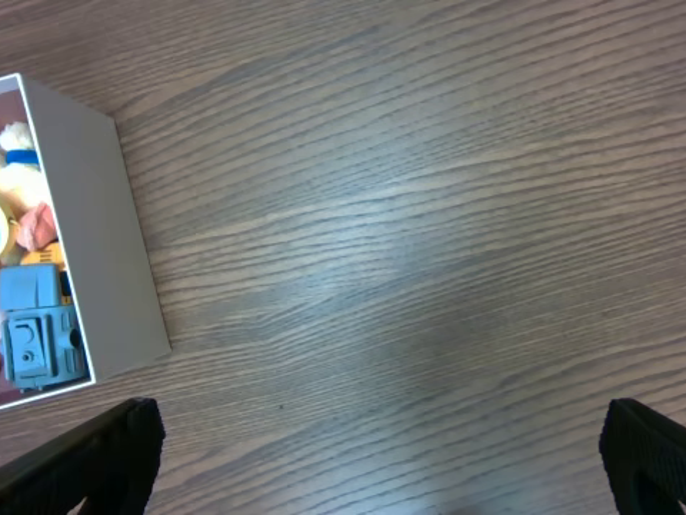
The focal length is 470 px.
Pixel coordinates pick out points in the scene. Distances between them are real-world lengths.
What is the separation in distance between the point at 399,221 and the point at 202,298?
0.164 m

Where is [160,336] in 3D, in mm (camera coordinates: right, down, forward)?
(-137, 60, 360)

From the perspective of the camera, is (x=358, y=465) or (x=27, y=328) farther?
(x=358, y=465)

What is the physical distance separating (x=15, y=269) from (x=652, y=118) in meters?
0.457

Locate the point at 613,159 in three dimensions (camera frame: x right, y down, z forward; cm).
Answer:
(20.3, -7.3, 33.2)

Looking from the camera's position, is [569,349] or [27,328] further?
[569,349]

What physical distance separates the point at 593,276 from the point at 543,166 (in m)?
0.090

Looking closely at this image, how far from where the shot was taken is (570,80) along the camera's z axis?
336 millimetres

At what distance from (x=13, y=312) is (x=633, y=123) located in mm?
450

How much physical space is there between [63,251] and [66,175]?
0.171 ft

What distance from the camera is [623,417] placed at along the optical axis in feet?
0.273

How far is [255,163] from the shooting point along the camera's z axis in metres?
0.364

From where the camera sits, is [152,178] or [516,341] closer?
[516,341]

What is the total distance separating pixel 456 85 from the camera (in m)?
0.346

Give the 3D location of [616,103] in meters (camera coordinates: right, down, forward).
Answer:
(0.205, -0.115, 0.332)

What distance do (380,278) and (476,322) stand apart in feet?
0.261

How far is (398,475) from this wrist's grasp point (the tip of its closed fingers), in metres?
0.290

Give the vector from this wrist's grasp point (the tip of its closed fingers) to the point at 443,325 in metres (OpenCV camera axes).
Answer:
(0.070, 0.017, 0.252)

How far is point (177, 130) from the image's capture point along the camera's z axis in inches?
14.62

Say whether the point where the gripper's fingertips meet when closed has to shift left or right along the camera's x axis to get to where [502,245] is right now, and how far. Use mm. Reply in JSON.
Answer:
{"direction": "right", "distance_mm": 114}

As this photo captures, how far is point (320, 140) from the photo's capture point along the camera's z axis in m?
0.358

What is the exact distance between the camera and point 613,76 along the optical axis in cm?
33.2

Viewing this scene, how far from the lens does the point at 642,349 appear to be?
1.079 ft

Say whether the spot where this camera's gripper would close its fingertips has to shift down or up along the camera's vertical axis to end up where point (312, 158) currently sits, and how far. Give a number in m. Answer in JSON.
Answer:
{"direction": "up", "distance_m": 0.111}

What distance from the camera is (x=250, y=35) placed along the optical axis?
1.196 ft
